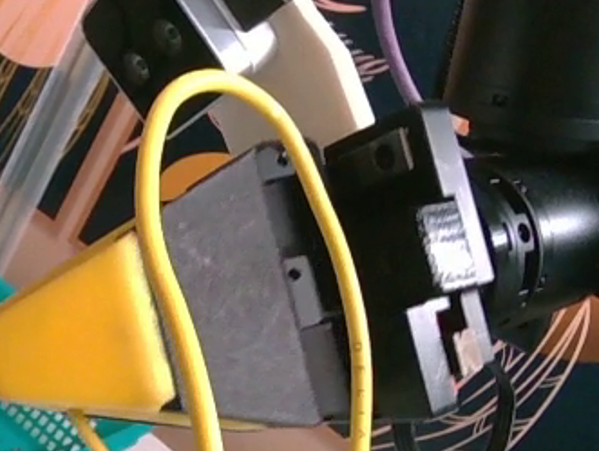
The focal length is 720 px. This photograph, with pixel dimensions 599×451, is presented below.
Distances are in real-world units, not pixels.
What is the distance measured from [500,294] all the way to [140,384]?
107mm

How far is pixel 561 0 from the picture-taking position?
201mm

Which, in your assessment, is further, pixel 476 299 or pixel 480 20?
pixel 480 20

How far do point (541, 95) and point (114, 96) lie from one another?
76.5 centimetres

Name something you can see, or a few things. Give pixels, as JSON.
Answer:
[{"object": "cable", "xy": [355, 439]}]

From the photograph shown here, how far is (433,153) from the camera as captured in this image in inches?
6.20

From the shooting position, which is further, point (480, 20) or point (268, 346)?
point (480, 20)

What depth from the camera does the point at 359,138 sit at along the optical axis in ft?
0.566

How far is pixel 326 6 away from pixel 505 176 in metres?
0.652

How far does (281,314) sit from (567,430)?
2.215 feet

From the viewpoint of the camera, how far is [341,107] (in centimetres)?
24.9

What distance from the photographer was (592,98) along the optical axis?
0.675 ft

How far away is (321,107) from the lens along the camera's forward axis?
9.82 inches

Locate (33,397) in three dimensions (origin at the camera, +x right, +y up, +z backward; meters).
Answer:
(-0.051, -0.033, -0.130)

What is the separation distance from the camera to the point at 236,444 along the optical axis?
837 mm

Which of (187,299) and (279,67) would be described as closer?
(187,299)

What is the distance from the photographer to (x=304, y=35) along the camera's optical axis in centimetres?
24.8

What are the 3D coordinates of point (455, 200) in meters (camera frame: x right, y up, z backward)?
(0.032, 0.005, -0.159)
